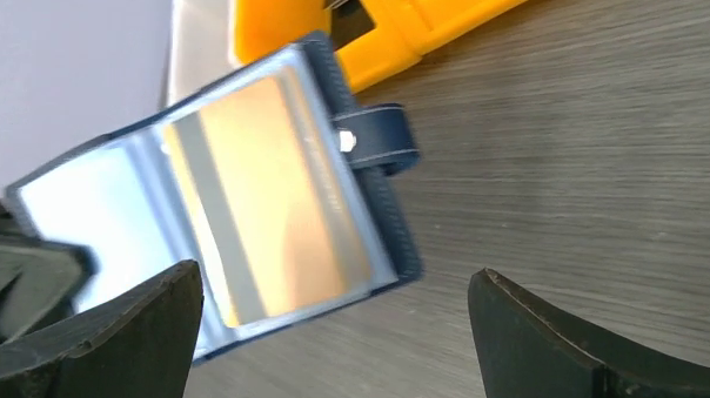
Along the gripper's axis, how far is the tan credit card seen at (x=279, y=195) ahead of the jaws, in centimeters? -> 4.3 centimeters.
